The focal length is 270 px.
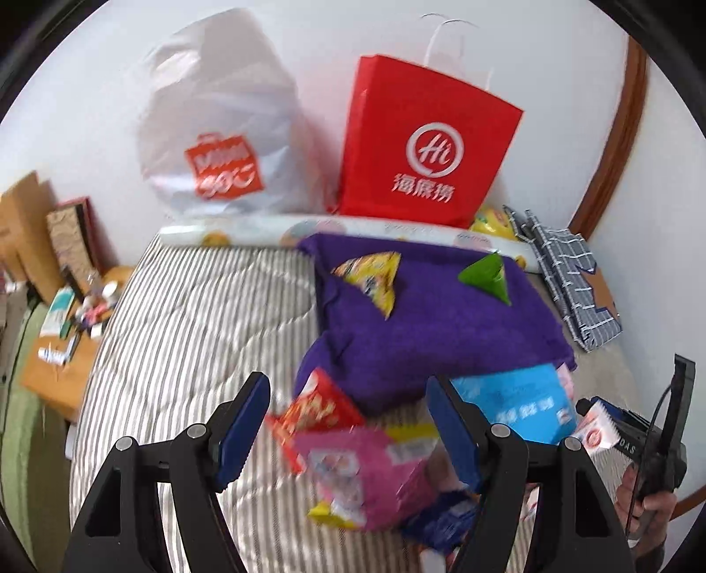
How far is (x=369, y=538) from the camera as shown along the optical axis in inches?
5.92

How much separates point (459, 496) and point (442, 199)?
391mm

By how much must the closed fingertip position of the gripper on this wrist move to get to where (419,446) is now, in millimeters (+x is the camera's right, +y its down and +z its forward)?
(49, 60, 31)

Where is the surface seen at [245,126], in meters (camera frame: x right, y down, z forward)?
(-0.112, -0.197, 0.233)

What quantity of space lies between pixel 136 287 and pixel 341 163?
37.8 centimetres

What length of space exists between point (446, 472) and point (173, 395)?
0.784 feet

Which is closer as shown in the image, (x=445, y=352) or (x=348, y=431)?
(x=348, y=431)

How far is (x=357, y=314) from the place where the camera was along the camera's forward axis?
29.7cm

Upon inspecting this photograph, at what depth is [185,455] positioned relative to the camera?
0.192 feet

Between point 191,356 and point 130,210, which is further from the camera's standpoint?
point 130,210

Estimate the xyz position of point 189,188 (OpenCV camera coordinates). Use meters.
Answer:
(-0.207, -0.153, 0.285)

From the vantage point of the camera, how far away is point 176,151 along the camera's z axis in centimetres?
24.3

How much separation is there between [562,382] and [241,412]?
0.342 metres

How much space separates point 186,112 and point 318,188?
22.0 centimetres

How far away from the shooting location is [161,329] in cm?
24.1

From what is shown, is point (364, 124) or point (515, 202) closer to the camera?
point (364, 124)

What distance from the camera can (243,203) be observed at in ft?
1.036

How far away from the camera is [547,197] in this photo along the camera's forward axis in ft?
1.676

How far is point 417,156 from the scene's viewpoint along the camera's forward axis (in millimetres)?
331

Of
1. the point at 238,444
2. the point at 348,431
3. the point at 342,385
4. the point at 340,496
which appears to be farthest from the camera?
the point at 342,385

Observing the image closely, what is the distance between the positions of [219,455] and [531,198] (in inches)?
28.74

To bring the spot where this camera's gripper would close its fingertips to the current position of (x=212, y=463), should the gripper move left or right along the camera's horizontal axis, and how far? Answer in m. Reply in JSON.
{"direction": "left", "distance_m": 0.039}

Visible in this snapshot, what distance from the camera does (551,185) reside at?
1.585 feet

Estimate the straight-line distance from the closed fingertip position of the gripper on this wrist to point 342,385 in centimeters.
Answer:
7.9

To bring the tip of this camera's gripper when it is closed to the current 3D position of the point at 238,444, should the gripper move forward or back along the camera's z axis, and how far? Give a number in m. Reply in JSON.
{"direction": "back", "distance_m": 0.056}

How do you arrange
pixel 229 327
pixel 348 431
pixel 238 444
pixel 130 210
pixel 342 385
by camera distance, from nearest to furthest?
pixel 238 444
pixel 348 431
pixel 342 385
pixel 229 327
pixel 130 210

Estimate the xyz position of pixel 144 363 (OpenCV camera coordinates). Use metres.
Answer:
(-0.203, 0.057, 0.211)
